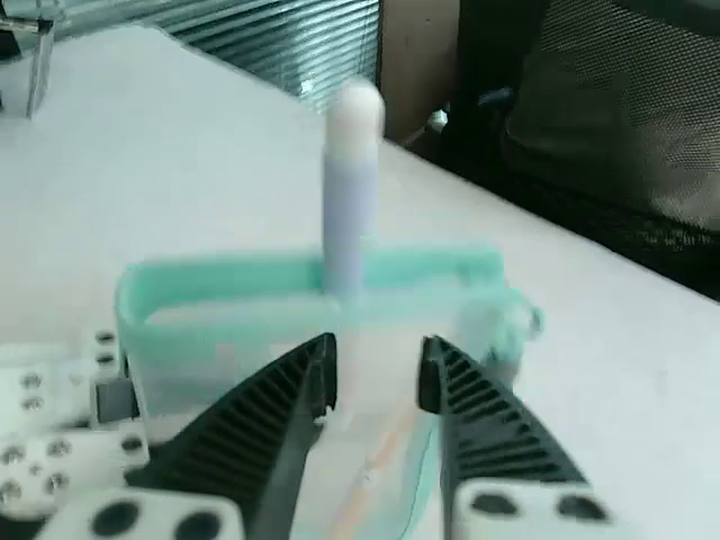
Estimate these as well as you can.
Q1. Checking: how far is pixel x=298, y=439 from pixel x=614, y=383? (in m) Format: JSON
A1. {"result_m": 0.362}

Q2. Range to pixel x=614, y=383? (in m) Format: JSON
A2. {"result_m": 0.396}

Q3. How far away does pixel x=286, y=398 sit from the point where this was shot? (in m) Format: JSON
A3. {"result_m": 0.102}

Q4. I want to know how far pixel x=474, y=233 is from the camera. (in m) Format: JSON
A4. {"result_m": 0.488}

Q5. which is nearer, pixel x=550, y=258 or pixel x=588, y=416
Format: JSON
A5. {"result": "pixel x=588, y=416"}

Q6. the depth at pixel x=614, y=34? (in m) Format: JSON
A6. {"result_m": 0.568}

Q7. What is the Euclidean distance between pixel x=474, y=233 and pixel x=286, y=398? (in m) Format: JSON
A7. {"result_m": 0.408}

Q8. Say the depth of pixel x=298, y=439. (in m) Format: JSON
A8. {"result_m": 0.101}

